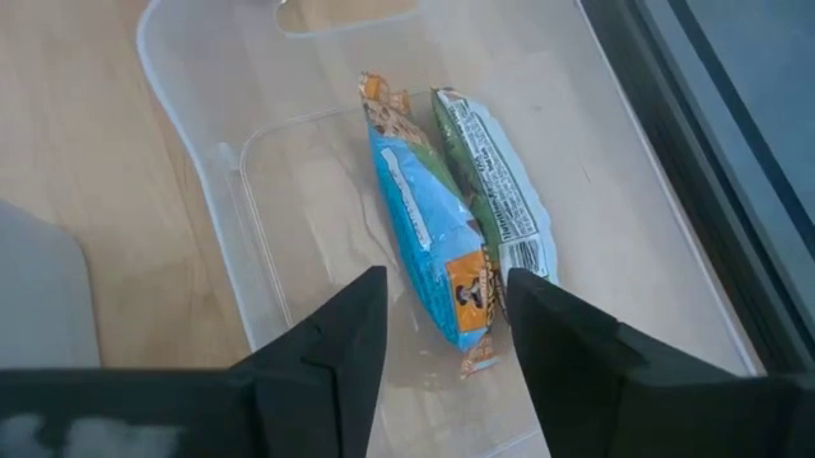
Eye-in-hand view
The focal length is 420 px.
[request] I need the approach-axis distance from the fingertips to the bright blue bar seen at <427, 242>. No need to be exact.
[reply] Approximately 6 cm.
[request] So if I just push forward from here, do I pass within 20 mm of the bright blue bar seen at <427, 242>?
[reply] Yep.
